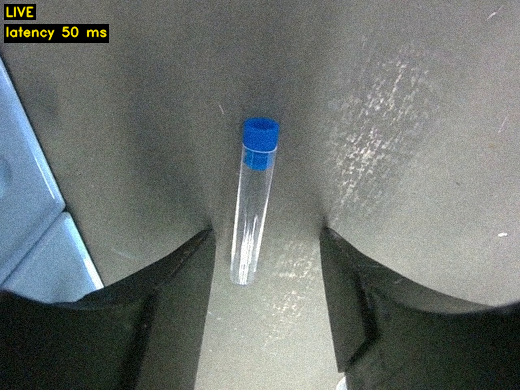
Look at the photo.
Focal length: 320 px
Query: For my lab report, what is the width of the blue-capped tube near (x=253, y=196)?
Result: 0.013 m
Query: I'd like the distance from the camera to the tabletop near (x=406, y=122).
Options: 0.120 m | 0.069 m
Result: 0.120 m
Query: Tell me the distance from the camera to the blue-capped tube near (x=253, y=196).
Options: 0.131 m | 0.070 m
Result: 0.131 m
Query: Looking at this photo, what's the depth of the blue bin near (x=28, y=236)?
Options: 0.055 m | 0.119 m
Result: 0.119 m
